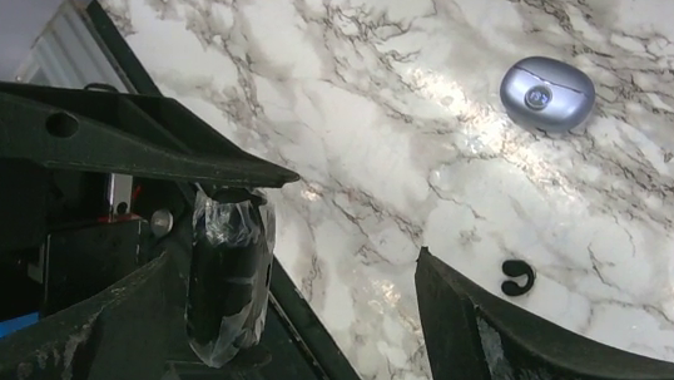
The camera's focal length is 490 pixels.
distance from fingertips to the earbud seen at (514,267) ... 25 cm
